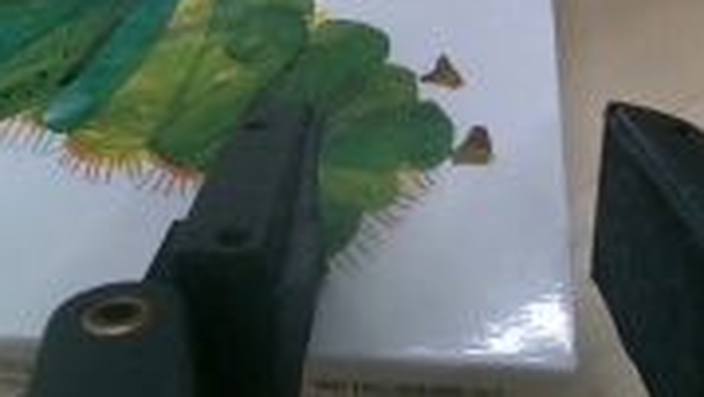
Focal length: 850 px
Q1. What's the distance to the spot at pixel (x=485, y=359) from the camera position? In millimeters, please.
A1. 90

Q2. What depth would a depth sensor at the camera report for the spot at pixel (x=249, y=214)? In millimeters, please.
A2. 75

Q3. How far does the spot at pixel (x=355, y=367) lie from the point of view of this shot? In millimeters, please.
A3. 92

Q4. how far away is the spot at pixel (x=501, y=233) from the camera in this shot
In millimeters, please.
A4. 97

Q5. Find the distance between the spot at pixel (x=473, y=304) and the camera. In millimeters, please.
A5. 93

